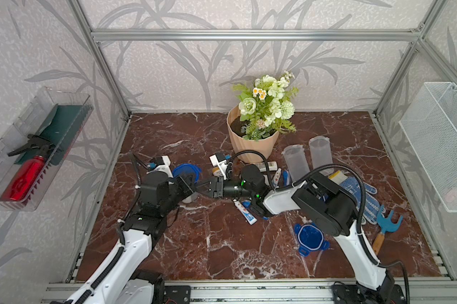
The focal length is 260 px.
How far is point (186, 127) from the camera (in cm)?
118.6
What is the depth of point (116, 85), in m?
1.129
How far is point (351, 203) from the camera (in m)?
0.590
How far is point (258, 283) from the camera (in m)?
0.791
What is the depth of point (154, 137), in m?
1.144
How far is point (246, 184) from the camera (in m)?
0.769
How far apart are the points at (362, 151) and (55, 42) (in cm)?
116.5
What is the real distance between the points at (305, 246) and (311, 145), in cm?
39.8
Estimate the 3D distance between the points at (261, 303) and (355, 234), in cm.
36.5
